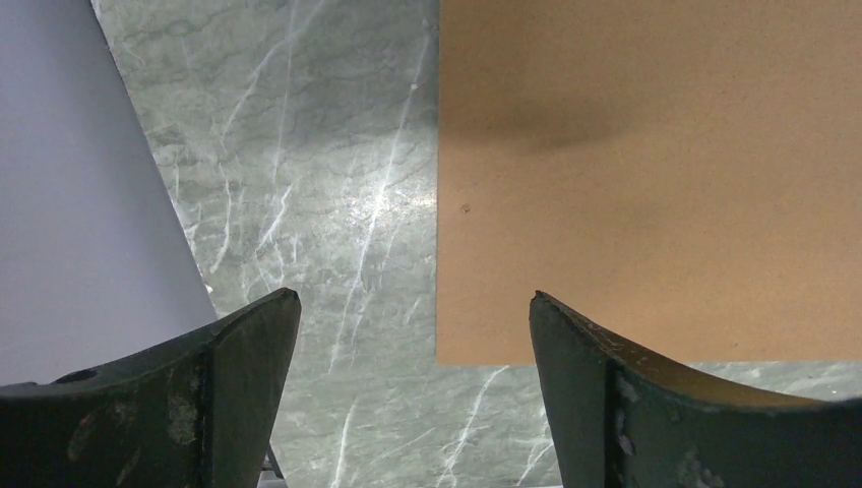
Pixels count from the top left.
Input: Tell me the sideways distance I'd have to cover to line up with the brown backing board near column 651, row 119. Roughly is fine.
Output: Probably 10 centimeters right.
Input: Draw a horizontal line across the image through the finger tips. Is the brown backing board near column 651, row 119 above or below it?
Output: In the image, the brown backing board near column 651, row 119 is above the finger tips.
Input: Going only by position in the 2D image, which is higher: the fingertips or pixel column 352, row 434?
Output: The fingertips are higher in the 2D image.
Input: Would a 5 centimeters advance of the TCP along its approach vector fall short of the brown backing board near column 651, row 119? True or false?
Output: True
